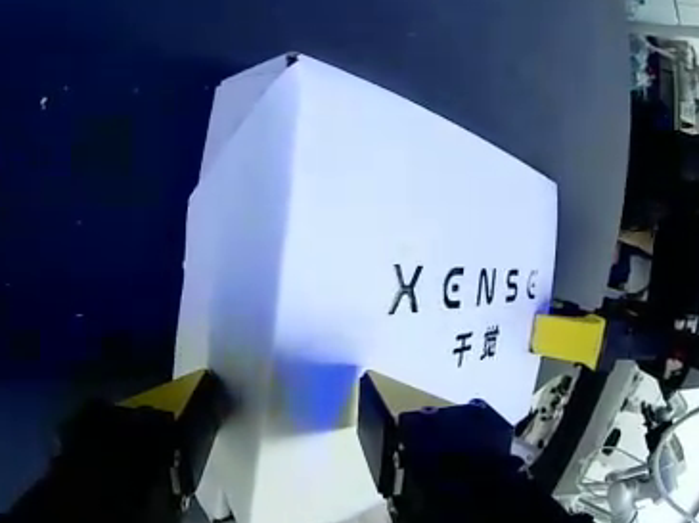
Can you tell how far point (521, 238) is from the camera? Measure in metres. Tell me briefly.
That's 0.180 m.
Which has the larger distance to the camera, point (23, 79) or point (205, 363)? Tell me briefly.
Point (205, 363) is the more distant one.
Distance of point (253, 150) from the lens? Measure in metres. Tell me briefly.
Depth: 0.100 m.
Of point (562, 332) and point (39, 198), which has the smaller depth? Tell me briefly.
Point (39, 198) is closest.
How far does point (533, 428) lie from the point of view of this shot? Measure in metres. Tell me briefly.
The camera is 2.145 m from point (533, 428).
